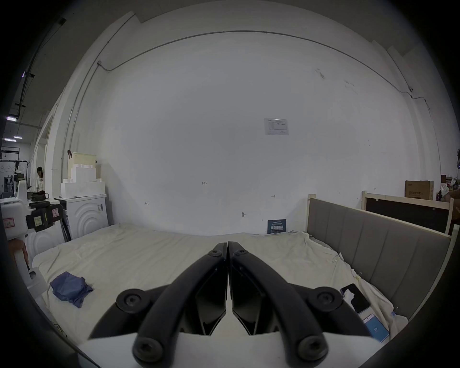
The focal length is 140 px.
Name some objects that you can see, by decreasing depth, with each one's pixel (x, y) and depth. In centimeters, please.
1. dark blue book: [276, 226]; 115.0 cm
2. white paper sign: [273, 126]; 113.2 cm

